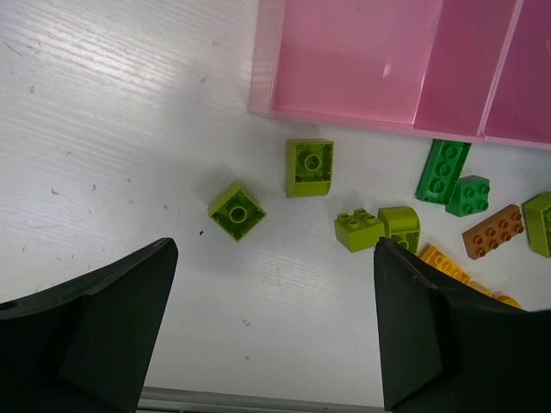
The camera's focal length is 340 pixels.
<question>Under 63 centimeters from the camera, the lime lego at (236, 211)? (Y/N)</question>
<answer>Y</answer>
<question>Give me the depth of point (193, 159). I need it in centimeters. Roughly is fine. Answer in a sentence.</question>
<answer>In camera coordinates, point (193, 159) has a depth of 25 centimeters.</answer>
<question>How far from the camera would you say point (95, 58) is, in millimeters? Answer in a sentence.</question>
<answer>The distance between the lens and point (95, 58) is 219 millimeters.</answer>
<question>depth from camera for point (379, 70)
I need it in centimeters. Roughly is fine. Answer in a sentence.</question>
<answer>Looking through the camera, point (379, 70) is about 27 centimeters away.</answer>
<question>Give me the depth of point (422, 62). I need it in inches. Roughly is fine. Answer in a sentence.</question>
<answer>Point (422, 62) appears at a camera distance of 11 inches.</answer>
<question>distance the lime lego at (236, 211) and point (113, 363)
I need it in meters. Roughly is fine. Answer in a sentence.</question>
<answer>In the real scene, the lime lego at (236, 211) and point (113, 363) are separated by 0.17 meters, point to point.</answer>
